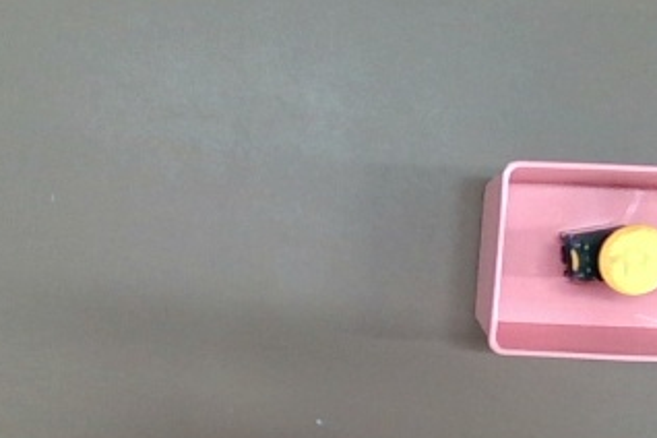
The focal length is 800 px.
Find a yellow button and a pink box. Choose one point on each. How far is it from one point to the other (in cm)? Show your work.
Yellow button: pixel (637, 251), depth ~ 43.2 cm
Pink box: pixel (532, 313), depth ~ 52.1 cm
Difference across the image ~ 4.2 cm
Depth difference = 52.1 - 43.2 = 8.9 cm
Straight-line distance = sqrt(difference across the image**2 + depth difference**2) = sqrt(4.2**2 + 8.9**2) = 9.8 cm
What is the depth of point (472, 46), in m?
0.497
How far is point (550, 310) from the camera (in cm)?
52.0
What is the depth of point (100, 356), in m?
0.538
